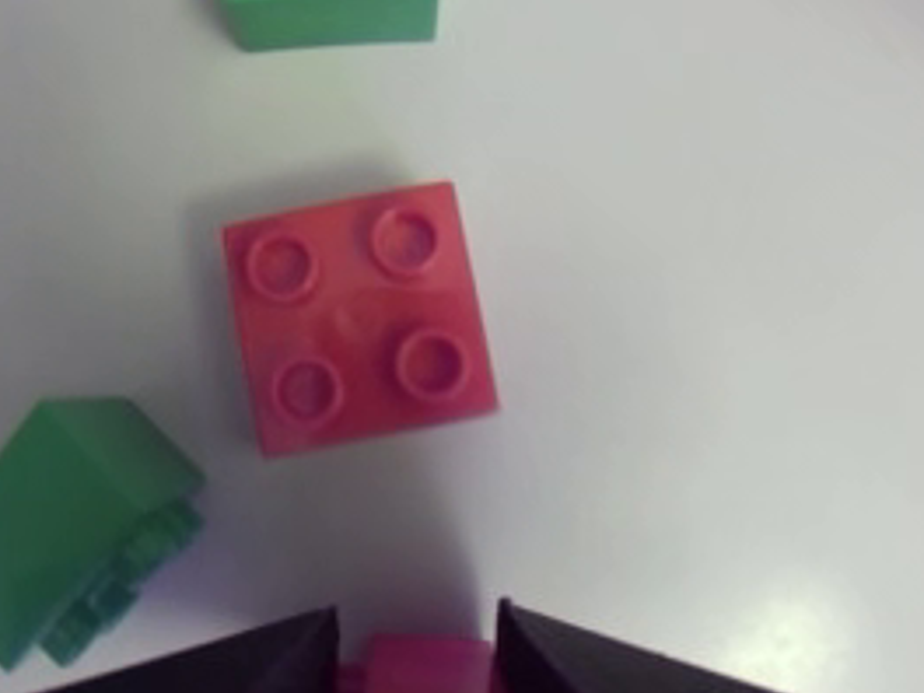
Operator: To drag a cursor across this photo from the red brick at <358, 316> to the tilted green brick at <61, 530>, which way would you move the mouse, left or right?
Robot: left
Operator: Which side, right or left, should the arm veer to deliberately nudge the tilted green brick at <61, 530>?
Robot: left
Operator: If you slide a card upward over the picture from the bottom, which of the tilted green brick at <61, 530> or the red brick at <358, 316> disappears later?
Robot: the red brick
